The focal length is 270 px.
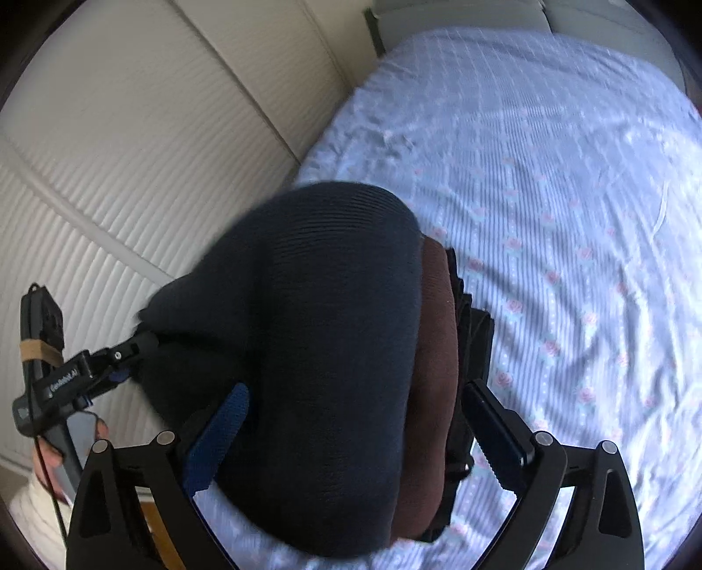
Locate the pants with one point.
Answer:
(316, 350)

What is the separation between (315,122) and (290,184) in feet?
1.427

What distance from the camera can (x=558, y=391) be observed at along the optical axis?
0.601ft

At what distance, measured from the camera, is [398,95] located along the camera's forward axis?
0.559 meters

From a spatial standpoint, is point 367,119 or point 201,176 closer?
point 367,119

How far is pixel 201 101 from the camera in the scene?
0.676m

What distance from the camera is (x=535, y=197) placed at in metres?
0.276

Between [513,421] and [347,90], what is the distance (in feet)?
6.596

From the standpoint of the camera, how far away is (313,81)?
1.160 metres

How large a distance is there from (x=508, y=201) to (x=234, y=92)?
1120 millimetres

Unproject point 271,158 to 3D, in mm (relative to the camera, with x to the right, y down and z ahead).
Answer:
(-381, -639, 1071)

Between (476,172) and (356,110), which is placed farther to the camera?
(356,110)

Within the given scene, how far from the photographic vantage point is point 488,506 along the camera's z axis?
0.534 ft

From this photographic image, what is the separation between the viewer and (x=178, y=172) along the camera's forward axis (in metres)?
0.708

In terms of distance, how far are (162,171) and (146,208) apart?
135 millimetres

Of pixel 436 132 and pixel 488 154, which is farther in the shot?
pixel 436 132

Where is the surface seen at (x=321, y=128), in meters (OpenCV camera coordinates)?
(-0.193, -0.972, 1.311)

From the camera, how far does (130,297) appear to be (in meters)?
0.648
